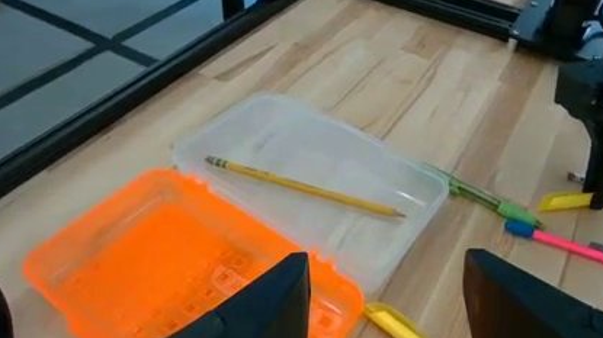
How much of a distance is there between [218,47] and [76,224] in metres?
0.311

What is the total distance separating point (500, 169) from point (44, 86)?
2032 mm

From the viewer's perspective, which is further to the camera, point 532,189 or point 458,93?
point 458,93

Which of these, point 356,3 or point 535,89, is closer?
point 535,89

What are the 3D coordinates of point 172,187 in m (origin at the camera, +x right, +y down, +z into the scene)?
(-0.108, 0.016, 0.410)

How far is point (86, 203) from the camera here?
1.394 ft

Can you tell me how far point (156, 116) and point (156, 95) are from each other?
3.9 centimetres

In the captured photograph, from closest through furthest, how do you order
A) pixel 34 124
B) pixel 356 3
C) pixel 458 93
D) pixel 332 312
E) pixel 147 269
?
1. pixel 332 312
2. pixel 147 269
3. pixel 458 93
4. pixel 356 3
5. pixel 34 124

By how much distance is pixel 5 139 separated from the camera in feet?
5.903

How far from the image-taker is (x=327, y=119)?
48.1 cm

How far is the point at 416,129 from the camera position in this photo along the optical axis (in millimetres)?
500

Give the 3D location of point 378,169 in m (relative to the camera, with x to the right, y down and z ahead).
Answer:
(0.074, 0.000, 0.447)

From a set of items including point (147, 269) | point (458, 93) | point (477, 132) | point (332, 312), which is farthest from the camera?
point (458, 93)

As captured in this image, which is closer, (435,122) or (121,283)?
(121,283)

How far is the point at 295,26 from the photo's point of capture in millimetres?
653

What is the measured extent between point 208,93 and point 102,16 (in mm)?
2210

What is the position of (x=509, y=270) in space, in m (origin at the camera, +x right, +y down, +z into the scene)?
(0.041, 0.020, 0.088)

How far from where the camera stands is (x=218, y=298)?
352mm

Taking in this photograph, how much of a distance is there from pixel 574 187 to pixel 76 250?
17.59 inches

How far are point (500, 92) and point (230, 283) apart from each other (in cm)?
39.6

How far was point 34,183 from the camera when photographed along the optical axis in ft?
1.452

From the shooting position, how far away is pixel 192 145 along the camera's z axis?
18.15 inches

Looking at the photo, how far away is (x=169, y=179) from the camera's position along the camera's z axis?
40.7 centimetres
